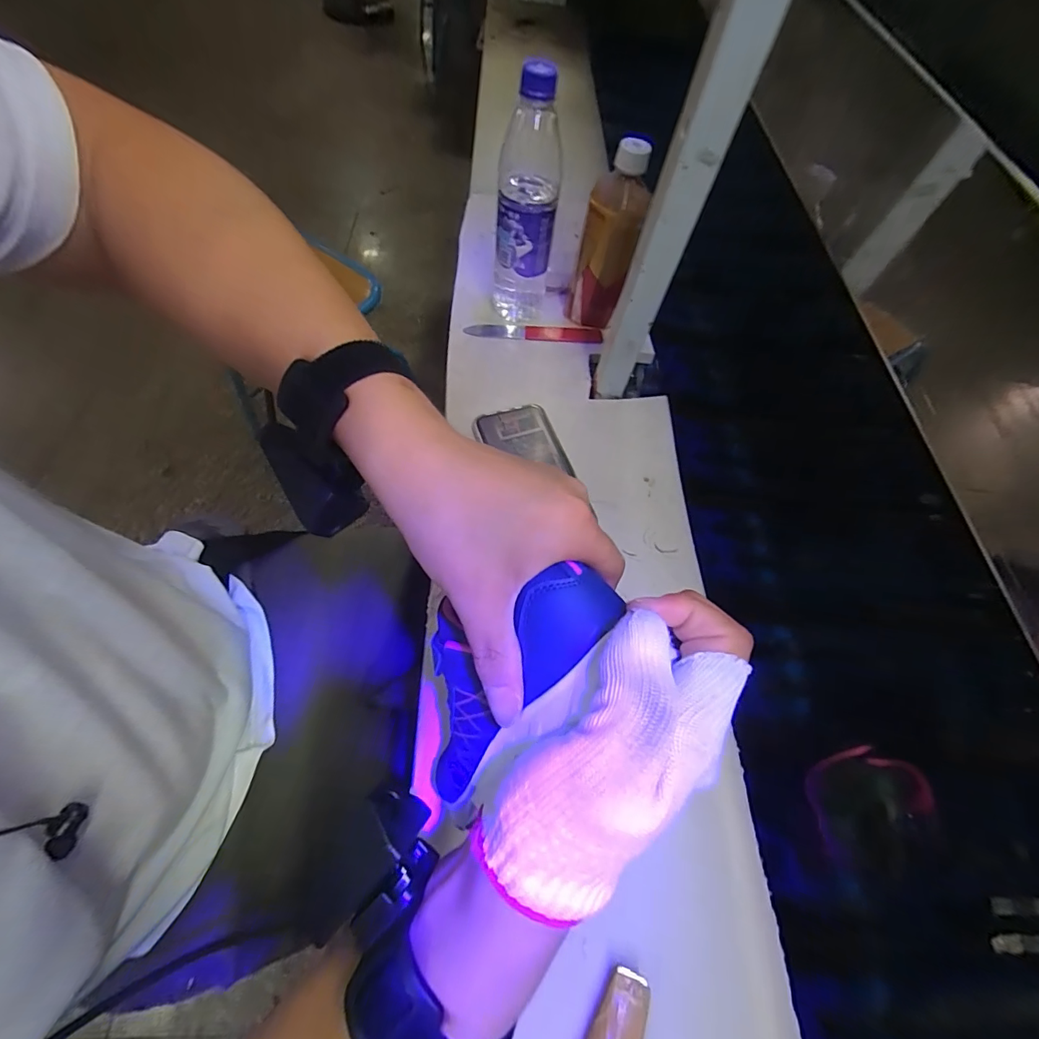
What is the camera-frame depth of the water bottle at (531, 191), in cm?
47.8
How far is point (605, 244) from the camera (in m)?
0.477
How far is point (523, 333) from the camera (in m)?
0.556
